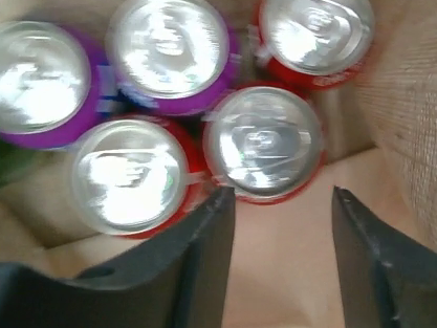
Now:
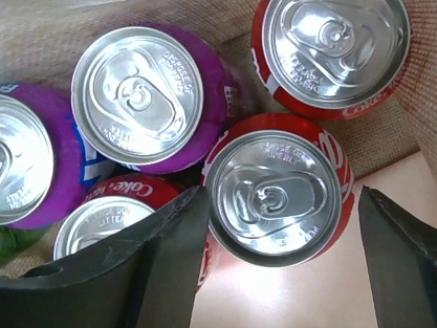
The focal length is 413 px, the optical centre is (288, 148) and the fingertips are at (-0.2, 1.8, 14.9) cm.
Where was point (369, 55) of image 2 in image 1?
[342, 40]
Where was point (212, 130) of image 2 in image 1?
[222, 83]
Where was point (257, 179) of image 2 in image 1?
[256, 124]
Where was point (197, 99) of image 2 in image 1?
[221, 55]
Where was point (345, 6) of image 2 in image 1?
[328, 3]
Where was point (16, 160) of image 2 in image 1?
[51, 81]
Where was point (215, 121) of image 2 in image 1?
[225, 76]
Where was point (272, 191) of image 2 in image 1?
[266, 136]
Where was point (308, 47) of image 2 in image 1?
[298, 27]
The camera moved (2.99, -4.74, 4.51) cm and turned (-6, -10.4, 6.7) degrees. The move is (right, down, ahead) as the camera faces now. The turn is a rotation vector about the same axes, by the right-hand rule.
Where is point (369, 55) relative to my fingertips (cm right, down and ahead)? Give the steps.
In image 1: (342, 40)
Lens distortion: small
With the camera's turn undone = (342, 40) rotated by (6, 10.4, -6.7) degrees = (407, -24)
Shift in y = -24 - 55 = -79 px
Pixels from centre = -24 - 148 = -172 px
Depth = (focal length * move down - pixels from centre * move ahead) / shift = (413 * (-4.74) - (-172) * 4.51) / (-79) = (-1957.62 - (-775.72)) / (-79) = -1181.9 / (-79) = 15.0 cm
Right of the camera = (x - centre x) * depth / focal length = (369 - 288) * 15.0 / 413 = 2.9 cm
Down from the camera = (y - centre y) * depth / focal length = (55 - 148) * 15.0 / 413 = -3.4 cm
Offset = (right, down, depth) - fingertips = (2.9, -3.4, 15.0) - (-0.2, 1.8, 14.9) = (3.1, -5.2, 0.1) cm
If I closed now, would that point be between the fingertips? no
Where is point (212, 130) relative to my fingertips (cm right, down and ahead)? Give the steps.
In image 1: (222, 83)
Lens distortion: small
With the camera's turn undone = (222, 83) rotated by (6, 10.4, -6.7) degrees = (287, 43)
Shift in y = 43 - 130 = -87 px
Pixels from centre = 43 - 148 = -105 px
Depth = (focal length * move down - pixels from centre * move ahead) / shift = (413 * (-4.74) - (-105) * 4.51) / (-87) = (-1957.62 - (-473.55)) / (-87) = -1484.07 / (-87) = 17.1 cm
Right of the camera = (x - centre x) * depth / focal length = (212 - 288) * 17.1 / 413 = -3.1 cm
Down from the camera = (y - centre y) * depth / focal length = (130 - 148) * 17.1 / 413 = -0.7 cm
Offset = (right, down, depth) - fingertips = (-3.1, -0.7, 17.1) - (-0.2, 1.8, 14.9) = (-2.9, -2.5, 2.2) cm
If I closed now, would that point be between the fingertips? no
